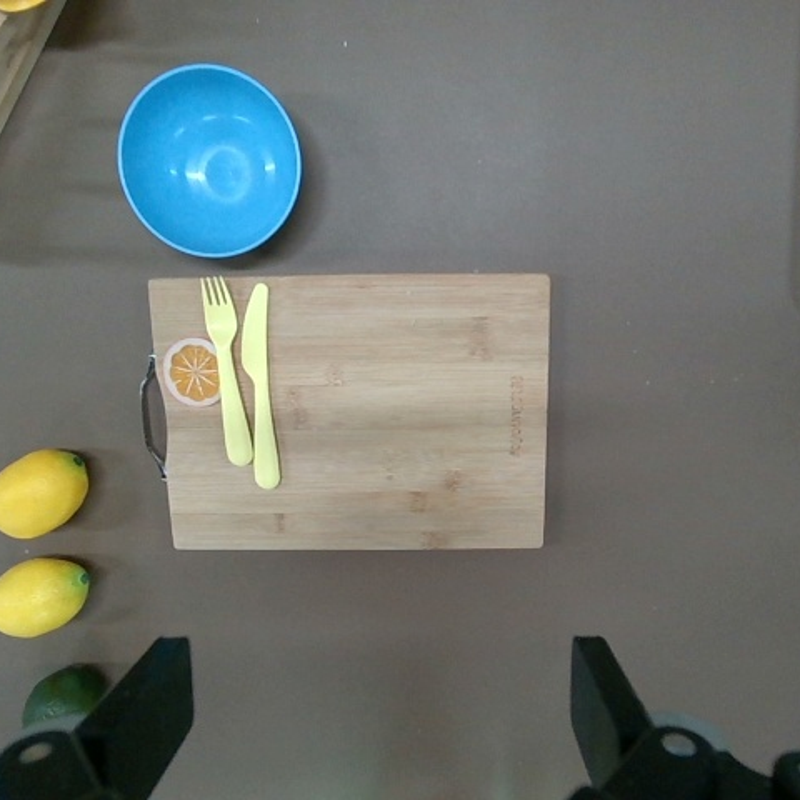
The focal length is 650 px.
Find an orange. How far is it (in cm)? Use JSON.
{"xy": [190, 362], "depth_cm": 53.3}
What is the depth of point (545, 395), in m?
0.540
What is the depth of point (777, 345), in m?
0.544
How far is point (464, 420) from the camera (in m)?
0.544
